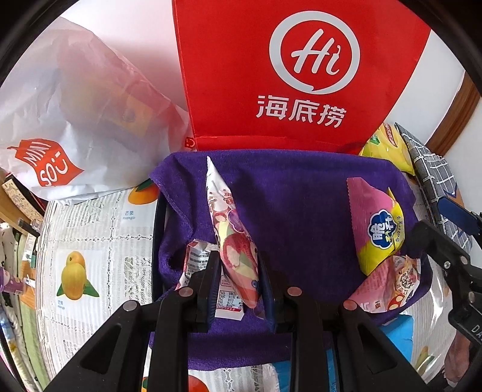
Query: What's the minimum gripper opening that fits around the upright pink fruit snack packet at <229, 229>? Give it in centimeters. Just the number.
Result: 1.9
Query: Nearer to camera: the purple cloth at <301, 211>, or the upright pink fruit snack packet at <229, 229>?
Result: upright pink fruit snack packet
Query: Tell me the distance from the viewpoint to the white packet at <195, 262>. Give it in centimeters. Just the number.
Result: 14.9
